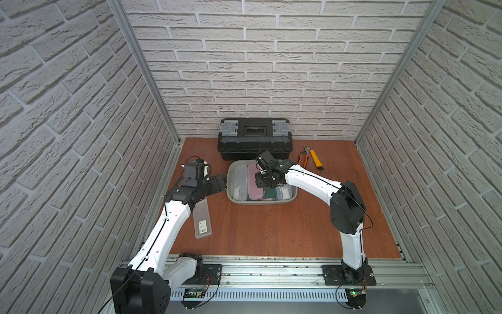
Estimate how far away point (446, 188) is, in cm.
67.7
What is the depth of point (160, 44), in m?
0.834
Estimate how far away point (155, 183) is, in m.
1.038
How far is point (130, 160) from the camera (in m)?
0.817
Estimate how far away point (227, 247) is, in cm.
83.4
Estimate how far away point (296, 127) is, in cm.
120.3
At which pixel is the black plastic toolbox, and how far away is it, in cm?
(258, 138), 99.8 cm
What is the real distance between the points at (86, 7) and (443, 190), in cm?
135.3
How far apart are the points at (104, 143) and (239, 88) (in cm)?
63.3
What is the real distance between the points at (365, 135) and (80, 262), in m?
1.448
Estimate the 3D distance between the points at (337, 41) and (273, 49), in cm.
28.0
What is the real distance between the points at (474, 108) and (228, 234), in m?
0.980
